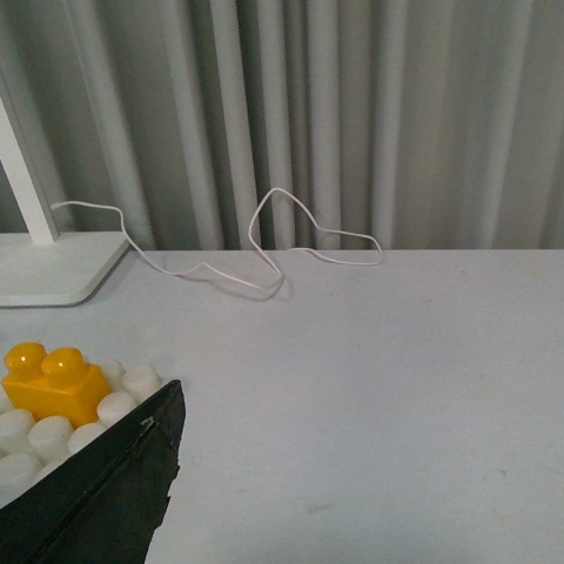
Query: Is the yellow block positioned to the left or right of the gripper in this frame?
Result: Left
Query: Determine if the end effector, advanced 8 cm along its pointing direction, would still be short of the yellow block.
Result: Yes
